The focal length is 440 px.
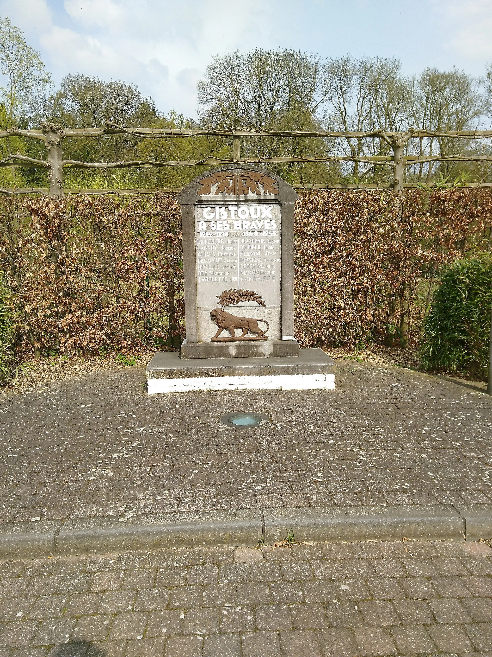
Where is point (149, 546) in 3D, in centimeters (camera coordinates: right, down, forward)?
(-65, 147, 297)

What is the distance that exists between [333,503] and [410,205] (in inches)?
232

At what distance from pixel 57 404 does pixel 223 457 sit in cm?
259

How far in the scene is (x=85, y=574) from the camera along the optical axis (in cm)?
276

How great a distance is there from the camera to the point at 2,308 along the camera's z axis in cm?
622

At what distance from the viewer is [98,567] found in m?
2.82

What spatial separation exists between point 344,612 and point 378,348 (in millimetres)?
6032

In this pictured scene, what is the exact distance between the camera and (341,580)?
2.64m

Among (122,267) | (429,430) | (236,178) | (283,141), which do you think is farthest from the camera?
(283,141)

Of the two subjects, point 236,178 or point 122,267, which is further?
point 122,267

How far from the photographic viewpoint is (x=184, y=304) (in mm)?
7363

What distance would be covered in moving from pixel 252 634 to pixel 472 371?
199 inches

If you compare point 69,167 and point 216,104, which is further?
point 216,104

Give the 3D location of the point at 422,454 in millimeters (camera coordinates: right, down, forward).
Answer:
(1585, 1126, 3955)

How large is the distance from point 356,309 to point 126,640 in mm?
6318

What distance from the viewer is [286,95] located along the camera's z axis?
25.6 meters

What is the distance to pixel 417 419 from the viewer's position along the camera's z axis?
473cm

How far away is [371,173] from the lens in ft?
60.8

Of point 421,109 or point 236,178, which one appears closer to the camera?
point 236,178

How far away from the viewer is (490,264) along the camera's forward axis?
20.5ft

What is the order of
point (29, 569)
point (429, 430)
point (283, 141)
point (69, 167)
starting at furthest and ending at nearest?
point (283, 141) → point (69, 167) → point (429, 430) → point (29, 569)

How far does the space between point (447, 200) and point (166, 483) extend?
6.62m

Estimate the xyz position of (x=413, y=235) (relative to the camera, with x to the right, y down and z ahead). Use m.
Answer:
(2.88, -1.60, 7.58)
